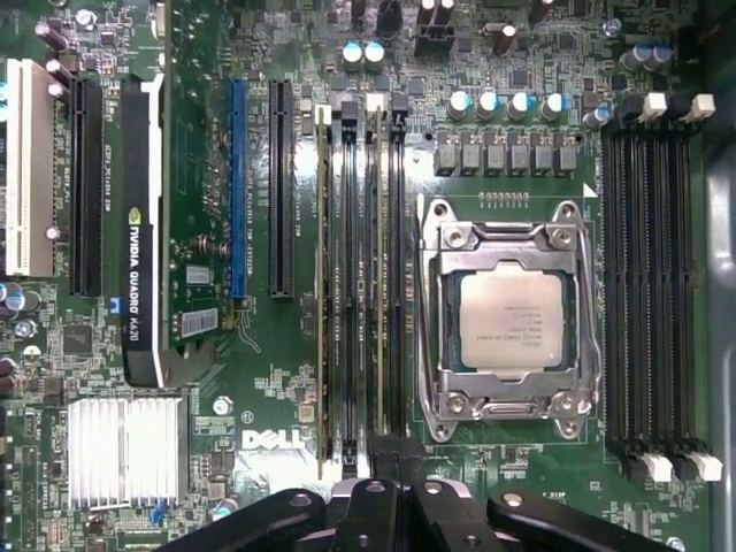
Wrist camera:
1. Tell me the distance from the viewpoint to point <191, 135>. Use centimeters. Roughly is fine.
14 cm
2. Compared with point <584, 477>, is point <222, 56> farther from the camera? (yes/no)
no
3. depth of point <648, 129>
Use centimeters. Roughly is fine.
19 cm
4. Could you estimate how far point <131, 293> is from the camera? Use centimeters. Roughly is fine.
12 cm
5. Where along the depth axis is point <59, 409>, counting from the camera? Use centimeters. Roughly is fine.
19 cm
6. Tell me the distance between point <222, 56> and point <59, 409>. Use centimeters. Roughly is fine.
16 cm
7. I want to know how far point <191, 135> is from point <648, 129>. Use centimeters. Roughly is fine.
18 cm
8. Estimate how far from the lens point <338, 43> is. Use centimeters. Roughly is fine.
20 cm
